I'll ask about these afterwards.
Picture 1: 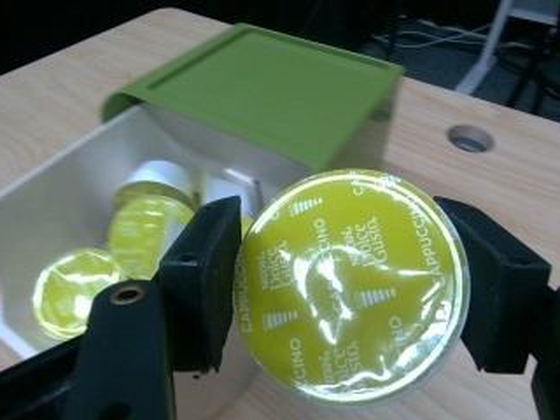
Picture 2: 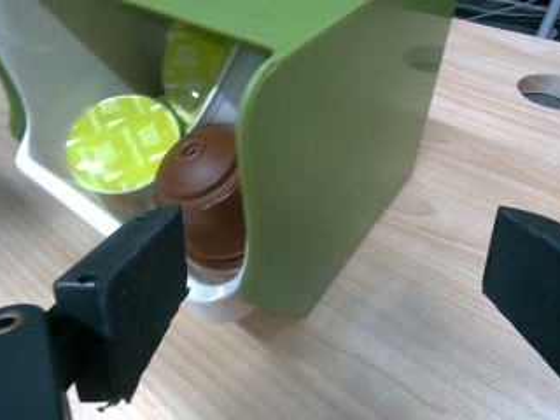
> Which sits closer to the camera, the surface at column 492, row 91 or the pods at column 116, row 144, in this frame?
the pods at column 116, row 144
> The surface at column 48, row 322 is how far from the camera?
about 60 millimetres
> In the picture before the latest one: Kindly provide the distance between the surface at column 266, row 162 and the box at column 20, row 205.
about 136 millimetres
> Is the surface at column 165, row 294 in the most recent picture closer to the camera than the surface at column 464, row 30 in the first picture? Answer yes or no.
yes
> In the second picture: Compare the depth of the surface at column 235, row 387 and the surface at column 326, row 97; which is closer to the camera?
the surface at column 326, row 97
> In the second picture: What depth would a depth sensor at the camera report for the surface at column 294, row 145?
about 97 millimetres
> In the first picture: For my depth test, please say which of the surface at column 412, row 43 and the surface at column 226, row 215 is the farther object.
the surface at column 412, row 43
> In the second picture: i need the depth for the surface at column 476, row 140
about 249 millimetres
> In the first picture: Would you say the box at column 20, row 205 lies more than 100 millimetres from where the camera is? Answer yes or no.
yes
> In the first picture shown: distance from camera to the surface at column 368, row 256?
about 82 millimetres
